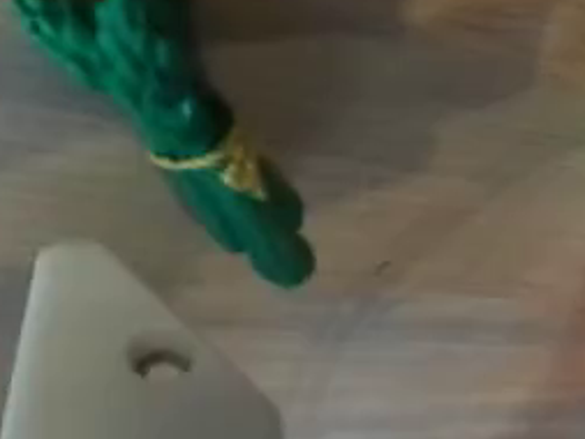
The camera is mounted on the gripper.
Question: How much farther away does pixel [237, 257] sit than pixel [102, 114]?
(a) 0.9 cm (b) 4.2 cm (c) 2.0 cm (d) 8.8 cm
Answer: (b)

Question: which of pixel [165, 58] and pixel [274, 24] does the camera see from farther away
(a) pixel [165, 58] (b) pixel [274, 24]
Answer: (b)

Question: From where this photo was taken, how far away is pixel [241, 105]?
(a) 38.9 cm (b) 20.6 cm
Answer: (b)

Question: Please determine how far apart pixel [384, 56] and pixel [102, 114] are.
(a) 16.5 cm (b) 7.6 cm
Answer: (b)

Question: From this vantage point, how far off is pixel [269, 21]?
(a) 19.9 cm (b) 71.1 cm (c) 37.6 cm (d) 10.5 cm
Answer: (a)

